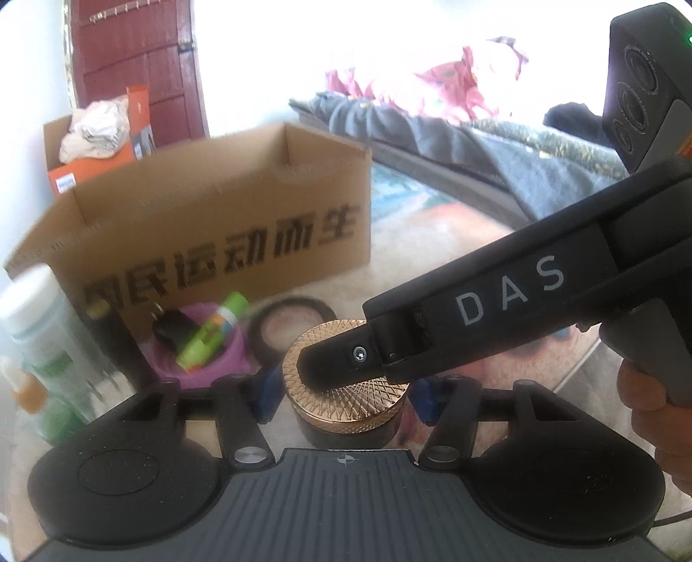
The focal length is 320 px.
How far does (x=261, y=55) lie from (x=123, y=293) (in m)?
1.993

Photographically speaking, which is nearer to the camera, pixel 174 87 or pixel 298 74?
pixel 174 87

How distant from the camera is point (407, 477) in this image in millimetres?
55

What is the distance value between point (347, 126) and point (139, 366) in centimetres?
78.8

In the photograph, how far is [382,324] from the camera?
0.065 m

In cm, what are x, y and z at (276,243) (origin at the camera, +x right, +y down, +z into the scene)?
(-5.4, -3.1, 23.9)

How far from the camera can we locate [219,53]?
1.441 meters

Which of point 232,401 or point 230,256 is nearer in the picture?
point 232,401

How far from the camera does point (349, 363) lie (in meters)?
0.086

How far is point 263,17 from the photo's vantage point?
1410mm

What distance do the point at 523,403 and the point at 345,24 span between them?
2.334 metres

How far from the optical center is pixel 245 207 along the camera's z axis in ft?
0.687

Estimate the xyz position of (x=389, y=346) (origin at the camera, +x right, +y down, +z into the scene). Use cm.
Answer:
(0.8, 1.2, 6.5)

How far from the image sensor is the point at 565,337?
0.222 metres

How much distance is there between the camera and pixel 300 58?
166.9cm

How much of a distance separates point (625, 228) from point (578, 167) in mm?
450

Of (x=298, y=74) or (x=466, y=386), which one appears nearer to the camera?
(x=466, y=386)

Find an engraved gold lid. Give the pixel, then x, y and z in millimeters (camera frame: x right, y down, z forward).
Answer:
(350, 406), at (1, 41, 106)
